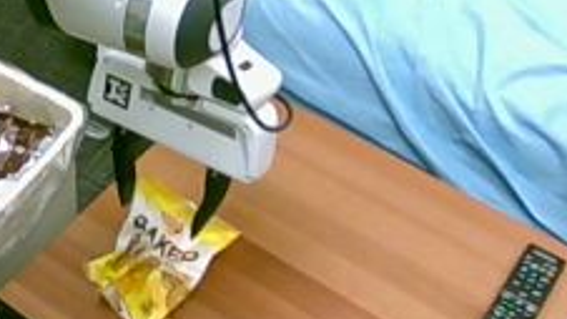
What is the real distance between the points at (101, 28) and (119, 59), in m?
0.157
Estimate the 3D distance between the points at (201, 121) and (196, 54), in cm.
14.9
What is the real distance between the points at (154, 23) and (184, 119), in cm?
18.2
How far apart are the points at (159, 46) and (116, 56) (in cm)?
17.8
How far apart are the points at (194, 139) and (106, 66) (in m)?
0.118
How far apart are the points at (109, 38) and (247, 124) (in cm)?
16.5
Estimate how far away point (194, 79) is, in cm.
90.1
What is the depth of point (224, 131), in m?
0.930
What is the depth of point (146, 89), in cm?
96.8
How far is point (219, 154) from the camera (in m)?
0.941
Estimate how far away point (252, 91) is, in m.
0.887
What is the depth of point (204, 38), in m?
0.795
